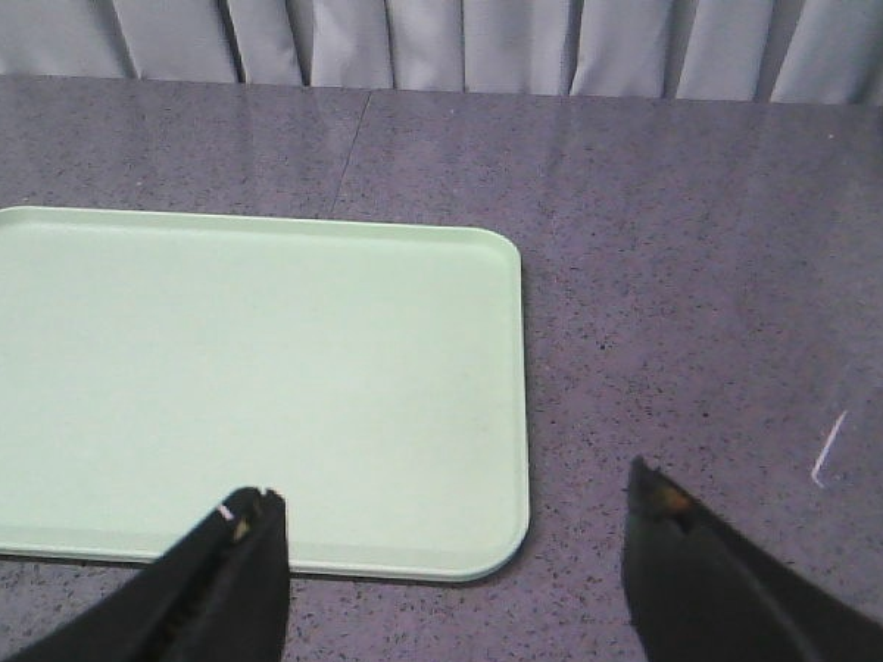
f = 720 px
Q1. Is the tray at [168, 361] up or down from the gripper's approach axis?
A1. Down.

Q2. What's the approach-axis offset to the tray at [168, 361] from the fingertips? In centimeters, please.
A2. 28.4 centimetres.

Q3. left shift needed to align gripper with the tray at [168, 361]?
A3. Yes.

